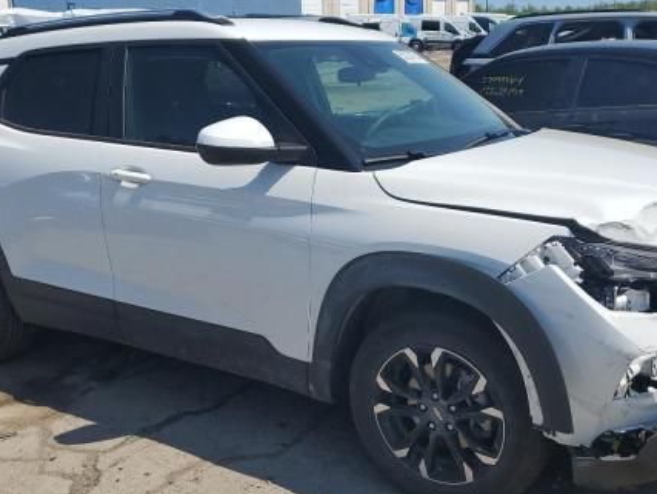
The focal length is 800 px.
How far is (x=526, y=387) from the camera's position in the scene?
2.71 meters

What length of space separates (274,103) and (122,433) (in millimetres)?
1752

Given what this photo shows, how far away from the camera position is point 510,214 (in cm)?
277

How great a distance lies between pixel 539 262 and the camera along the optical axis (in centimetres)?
264

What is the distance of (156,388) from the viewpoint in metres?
4.35

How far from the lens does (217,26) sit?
360 centimetres

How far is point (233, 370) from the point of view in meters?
3.60

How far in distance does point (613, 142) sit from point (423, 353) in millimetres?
1586

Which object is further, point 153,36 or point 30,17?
point 30,17

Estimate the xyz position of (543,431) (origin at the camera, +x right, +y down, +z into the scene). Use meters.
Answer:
(0.73, 0.63, 2.71)

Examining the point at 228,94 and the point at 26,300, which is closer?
the point at 228,94

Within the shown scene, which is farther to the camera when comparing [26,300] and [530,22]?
[530,22]

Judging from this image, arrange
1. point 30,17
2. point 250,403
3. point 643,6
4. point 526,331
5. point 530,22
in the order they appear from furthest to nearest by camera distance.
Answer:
point 643,6 → point 30,17 → point 530,22 → point 250,403 → point 526,331

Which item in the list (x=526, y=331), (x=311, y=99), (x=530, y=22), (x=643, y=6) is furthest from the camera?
(x=643, y=6)

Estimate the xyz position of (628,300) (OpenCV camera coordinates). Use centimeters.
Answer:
(97, 17, 259)

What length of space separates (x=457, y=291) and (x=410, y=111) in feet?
3.99

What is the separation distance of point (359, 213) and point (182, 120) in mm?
1093

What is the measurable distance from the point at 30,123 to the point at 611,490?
3.28 metres

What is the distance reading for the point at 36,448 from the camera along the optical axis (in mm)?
3757

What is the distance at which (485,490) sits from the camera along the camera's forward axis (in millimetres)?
2946

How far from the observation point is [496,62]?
700 cm

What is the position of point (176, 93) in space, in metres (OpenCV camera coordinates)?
(-0.70, -0.71, 3.71)

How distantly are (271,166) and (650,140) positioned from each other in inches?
141
